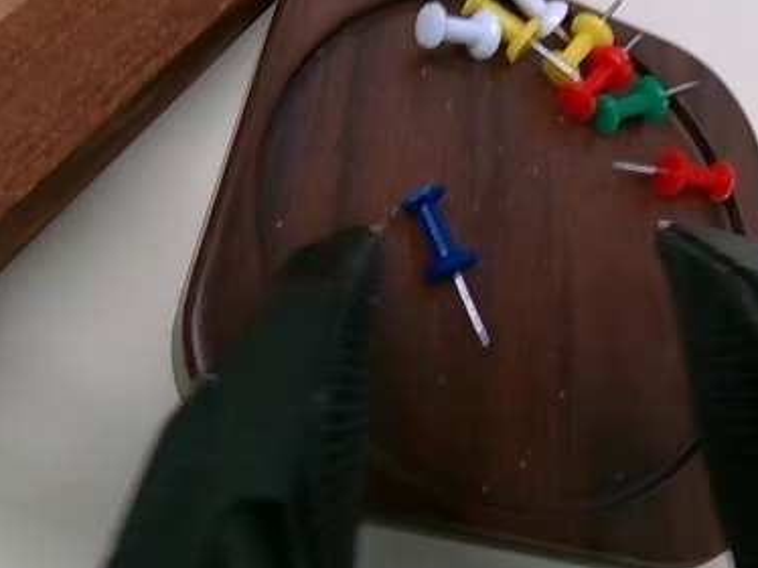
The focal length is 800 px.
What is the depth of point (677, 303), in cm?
10.8
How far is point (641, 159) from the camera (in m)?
0.141
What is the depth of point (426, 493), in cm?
10.3
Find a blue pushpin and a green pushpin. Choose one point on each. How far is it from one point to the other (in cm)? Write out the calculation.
Blue pushpin: pixel (452, 260), depth ≈ 11.5 cm
Green pushpin: pixel (645, 102), depth ≈ 14.2 cm
Gap across the image ≈ 4.3 cm
Depth gap = 14.2 − 11.5 = 2.7 cm
Straight-line distance = √(gap across the image² + depth gap²) = √(4.3² + 2.7²) = 5.1 cm
